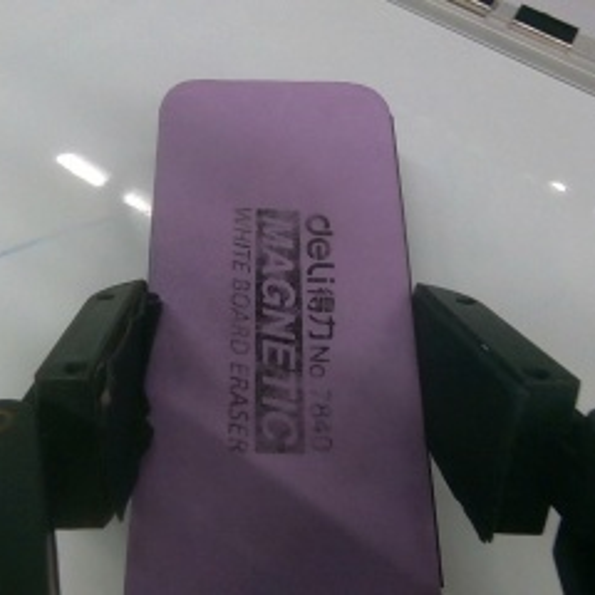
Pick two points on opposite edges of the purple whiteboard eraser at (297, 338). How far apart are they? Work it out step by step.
Actual size: about 4.2 cm
Endpoints: (157, 338), (412, 338)
Apparent size = 412 - 157 = 255 px
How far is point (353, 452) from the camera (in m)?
0.082
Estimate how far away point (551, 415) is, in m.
0.066
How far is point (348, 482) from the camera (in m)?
0.081
